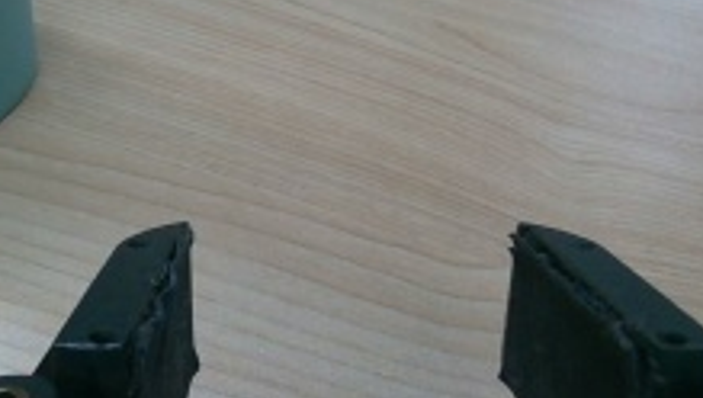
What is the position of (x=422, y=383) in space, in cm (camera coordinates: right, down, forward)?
(1.6, 4.4, 16.5)

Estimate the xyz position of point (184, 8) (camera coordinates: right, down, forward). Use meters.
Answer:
(-0.057, -0.065, 0.236)

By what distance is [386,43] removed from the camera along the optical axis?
24.0 centimetres

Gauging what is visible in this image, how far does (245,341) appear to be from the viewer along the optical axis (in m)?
0.164

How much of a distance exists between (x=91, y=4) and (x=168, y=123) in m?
0.061

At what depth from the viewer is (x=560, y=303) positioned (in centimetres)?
8.8

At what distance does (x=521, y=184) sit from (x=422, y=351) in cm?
6.5

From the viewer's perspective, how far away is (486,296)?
18.3 cm

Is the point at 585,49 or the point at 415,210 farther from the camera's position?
the point at 585,49

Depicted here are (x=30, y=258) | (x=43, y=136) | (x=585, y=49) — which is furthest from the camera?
(x=585, y=49)

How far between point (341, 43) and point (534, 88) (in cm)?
6.5

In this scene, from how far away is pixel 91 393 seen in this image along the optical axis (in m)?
0.069

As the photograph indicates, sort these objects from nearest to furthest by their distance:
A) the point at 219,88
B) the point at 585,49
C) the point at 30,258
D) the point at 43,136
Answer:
the point at 30,258, the point at 43,136, the point at 219,88, the point at 585,49

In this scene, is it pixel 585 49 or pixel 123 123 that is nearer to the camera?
pixel 123 123

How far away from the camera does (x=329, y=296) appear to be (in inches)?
6.90

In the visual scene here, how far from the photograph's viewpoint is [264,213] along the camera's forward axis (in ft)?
0.617

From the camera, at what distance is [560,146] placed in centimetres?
22.2

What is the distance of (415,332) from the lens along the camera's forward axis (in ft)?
0.569

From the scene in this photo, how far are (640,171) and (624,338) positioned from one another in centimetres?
15.8

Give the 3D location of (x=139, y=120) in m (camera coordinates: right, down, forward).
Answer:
(-0.063, -0.023, 0.202)

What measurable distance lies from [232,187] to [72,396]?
4.94 inches

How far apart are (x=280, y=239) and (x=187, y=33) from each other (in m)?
0.086

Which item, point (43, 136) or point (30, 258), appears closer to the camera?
point (30, 258)
